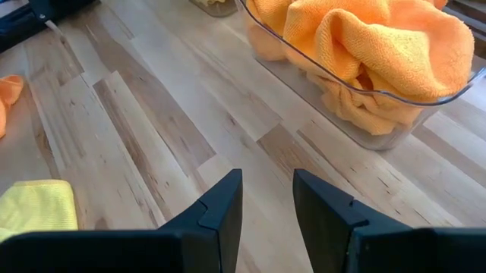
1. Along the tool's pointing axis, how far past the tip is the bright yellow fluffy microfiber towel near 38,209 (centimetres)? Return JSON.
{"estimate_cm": 14.0}
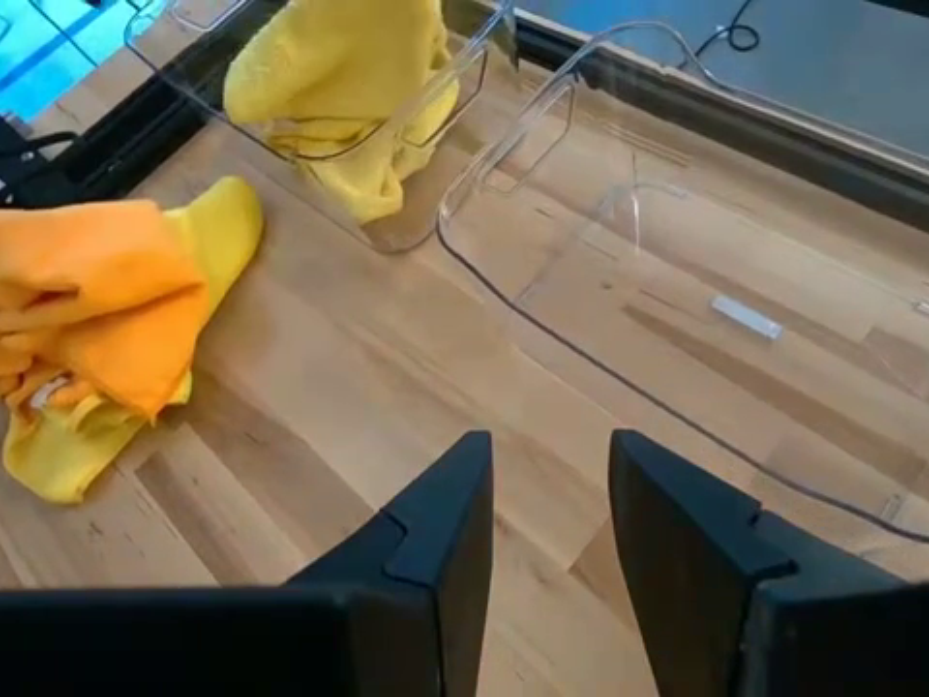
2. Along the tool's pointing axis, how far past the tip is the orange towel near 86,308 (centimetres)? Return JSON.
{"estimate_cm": 26.5}
